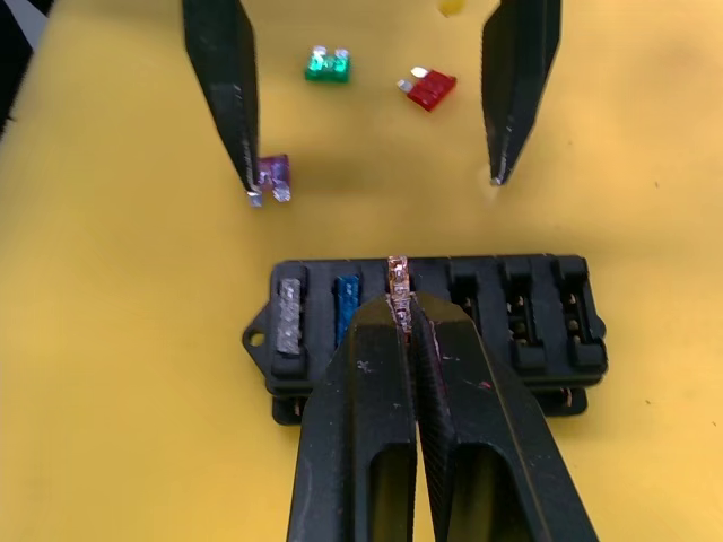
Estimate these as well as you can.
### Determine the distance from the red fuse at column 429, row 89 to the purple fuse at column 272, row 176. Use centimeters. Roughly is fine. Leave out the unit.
8

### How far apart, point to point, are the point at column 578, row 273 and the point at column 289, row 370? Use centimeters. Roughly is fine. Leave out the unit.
9

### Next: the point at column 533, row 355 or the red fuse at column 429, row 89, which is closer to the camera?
point at column 533, row 355

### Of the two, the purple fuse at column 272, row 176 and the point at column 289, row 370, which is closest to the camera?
point at column 289, row 370

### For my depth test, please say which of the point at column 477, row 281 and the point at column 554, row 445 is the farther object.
point at column 477, row 281

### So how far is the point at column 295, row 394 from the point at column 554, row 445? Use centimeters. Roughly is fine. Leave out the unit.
7

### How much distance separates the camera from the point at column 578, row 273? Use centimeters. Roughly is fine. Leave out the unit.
13

